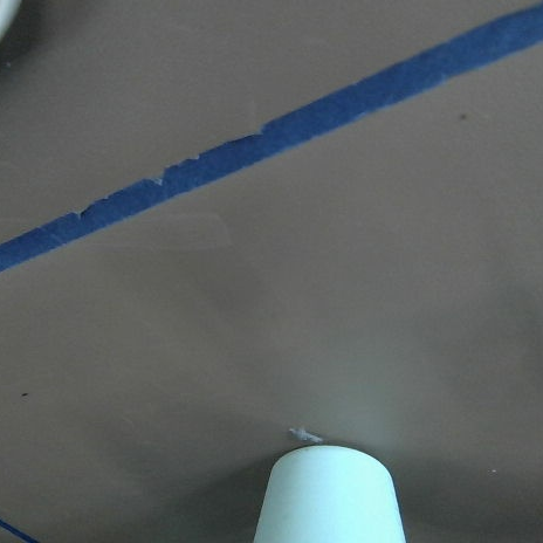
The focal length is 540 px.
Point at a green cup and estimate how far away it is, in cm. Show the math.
Position in the image: (335, 496)
Opposite edges: (265, 493), (396, 493)
Apparent size = 396 − 265 = 131 px
Actual size ≈ 5.9 cm
Depth = focal length × actual size / apparent size = 540 × 5.9 / 131 = 24.3 cm
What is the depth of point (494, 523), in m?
0.279
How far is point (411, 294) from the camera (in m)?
0.182
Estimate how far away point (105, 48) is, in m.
0.140
